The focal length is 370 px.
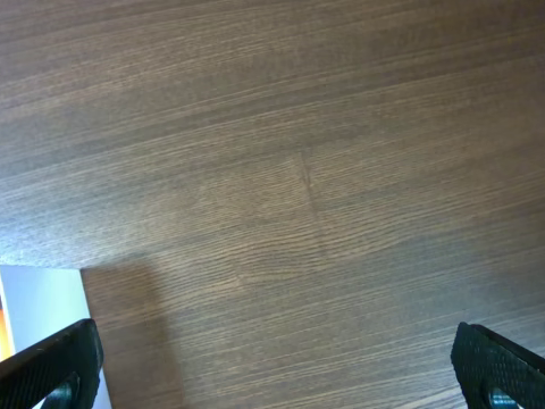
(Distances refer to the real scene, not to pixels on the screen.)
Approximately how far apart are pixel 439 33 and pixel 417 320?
272 mm

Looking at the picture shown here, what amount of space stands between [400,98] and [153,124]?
0.229m

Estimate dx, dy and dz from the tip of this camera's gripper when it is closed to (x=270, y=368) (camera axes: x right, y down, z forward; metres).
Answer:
(-0.004, 0.095, 0.197)

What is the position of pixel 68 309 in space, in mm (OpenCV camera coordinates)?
(-151, 78, 277)

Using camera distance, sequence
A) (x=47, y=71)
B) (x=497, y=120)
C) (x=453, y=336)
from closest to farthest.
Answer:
(x=453, y=336)
(x=497, y=120)
(x=47, y=71)

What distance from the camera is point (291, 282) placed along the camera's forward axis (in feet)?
1.002

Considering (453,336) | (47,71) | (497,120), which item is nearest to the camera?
(453,336)

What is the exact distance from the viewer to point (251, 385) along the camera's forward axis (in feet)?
0.950

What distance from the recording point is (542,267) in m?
0.301

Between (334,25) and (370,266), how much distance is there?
234 mm

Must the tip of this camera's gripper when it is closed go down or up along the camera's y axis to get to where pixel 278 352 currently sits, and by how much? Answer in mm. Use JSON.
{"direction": "down", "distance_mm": 84}

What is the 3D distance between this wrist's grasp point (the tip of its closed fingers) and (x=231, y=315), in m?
0.217

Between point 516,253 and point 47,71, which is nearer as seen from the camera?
point 516,253

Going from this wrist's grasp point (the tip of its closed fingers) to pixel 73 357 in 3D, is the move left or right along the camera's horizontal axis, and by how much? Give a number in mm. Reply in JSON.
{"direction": "left", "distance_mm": 48}

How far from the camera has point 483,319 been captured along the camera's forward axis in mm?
294

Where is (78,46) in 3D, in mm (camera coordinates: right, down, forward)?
(-187, -153, 360)

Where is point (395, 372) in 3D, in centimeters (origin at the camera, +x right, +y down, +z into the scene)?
(9.8, 13.3, 28.8)

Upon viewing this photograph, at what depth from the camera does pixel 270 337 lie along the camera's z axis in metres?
0.296

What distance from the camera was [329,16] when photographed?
1.178 feet

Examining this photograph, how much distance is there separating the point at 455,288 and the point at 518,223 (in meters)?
0.081

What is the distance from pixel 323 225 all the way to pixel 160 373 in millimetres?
176

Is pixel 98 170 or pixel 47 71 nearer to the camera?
pixel 98 170

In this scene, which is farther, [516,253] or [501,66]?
[501,66]

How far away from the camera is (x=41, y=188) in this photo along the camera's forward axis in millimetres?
330

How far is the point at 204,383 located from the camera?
0.291 meters

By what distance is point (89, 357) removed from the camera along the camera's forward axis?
0.090 m

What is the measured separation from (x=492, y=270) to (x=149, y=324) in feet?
0.945
